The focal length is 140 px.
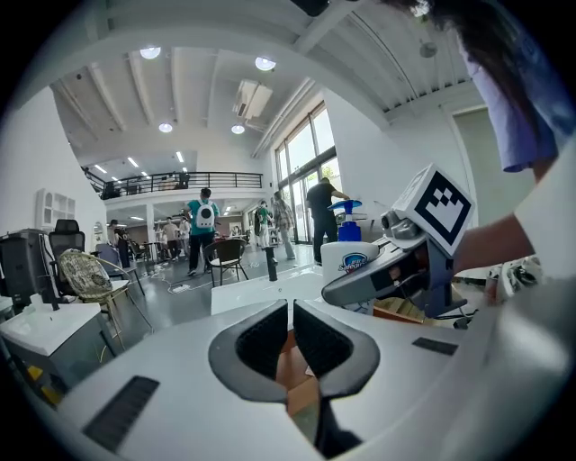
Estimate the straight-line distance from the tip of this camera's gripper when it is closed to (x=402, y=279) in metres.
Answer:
0.109

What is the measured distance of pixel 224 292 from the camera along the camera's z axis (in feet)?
1.855

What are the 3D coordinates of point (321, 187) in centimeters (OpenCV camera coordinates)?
(54.6, -78.0, 226.7)

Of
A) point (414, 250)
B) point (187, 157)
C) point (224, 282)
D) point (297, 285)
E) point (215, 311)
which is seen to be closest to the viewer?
point (414, 250)

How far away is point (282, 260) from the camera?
3112 mm

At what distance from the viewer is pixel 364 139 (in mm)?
2209

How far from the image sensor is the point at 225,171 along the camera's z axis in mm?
5703

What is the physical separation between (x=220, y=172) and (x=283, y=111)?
3.707 metres

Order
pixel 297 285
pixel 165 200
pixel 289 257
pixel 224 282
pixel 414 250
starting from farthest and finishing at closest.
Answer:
pixel 165 200
pixel 289 257
pixel 224 282
pixel 297 285
pixel 414 250

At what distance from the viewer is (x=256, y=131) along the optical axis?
5.452 meters

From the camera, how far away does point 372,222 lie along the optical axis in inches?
78.37

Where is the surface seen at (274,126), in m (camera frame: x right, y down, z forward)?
(-0.573, -4.005, 4.371)

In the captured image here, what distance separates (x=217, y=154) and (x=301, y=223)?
5086 millimetres

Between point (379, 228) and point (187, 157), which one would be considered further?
point (187, 157)

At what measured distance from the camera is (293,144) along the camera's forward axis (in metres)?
4.689

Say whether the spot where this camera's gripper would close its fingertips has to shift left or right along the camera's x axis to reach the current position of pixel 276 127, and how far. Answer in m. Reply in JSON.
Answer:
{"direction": "left", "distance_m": 0.518}

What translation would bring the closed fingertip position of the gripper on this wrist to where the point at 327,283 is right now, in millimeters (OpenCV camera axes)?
(38, 10, 53)

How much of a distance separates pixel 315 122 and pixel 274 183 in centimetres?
289.5

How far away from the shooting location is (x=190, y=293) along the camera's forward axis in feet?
4.889

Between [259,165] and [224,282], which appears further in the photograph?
[259,165]

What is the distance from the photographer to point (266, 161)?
5935 mm

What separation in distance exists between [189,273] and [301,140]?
513.1cm

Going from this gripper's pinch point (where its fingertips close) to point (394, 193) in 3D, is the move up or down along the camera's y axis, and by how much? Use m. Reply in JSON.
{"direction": "up", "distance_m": 0.741}

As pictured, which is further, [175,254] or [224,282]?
[175,254]

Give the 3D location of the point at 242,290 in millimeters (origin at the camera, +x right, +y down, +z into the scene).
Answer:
(-221, 268, 589)

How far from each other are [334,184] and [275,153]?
3608mm

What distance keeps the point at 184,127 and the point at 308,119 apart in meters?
5.558
